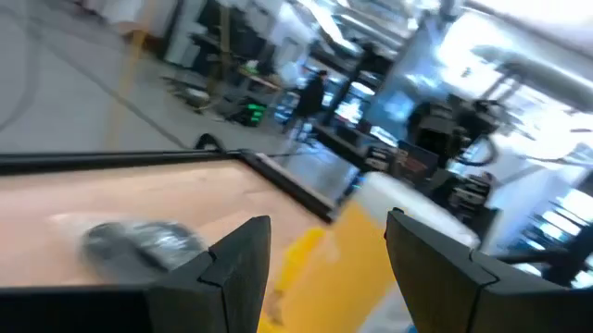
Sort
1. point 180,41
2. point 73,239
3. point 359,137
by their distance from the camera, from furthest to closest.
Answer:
point 180,41
point 359,137
point 73,239

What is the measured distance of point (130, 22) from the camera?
17.092 ft

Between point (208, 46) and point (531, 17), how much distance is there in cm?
429.1

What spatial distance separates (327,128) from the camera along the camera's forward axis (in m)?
1.309

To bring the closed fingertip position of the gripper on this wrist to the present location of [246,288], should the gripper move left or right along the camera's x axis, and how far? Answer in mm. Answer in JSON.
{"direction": "left", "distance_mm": 23}

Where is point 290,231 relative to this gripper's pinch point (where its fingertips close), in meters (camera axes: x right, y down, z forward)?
(-0.027, 0.102, 0.479)

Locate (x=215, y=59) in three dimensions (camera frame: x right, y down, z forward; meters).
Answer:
(-1.320, -1.748, 4.732)

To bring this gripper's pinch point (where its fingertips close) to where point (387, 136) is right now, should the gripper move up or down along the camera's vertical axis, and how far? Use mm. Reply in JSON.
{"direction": "up", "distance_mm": 150}

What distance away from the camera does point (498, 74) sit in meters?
3.981

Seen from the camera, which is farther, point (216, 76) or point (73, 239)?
point (216, 76)

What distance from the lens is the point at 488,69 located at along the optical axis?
3985mm

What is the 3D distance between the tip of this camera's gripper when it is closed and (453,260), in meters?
0.048

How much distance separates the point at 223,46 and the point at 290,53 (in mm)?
1051

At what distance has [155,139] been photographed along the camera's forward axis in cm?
277.8

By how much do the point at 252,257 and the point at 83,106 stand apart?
3.160 meters

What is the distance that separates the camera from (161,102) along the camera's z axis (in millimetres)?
3878

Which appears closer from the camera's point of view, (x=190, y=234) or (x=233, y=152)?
(x=190, y=234)

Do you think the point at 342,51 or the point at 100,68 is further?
the point at 342,51

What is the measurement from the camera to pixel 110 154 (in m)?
0.454

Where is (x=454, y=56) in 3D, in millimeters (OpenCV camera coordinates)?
(2091, -1522, 4000)

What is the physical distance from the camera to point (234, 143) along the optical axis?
3.976 m

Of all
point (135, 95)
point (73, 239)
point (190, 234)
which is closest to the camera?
point (73, 239)

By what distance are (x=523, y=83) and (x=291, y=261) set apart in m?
4.821

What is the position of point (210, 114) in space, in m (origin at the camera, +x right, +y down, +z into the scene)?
(-1.356, -0.859, 4.616)

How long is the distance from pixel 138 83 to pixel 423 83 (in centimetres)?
394.7

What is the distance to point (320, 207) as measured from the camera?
752mm

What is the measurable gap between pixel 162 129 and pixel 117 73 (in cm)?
153.1
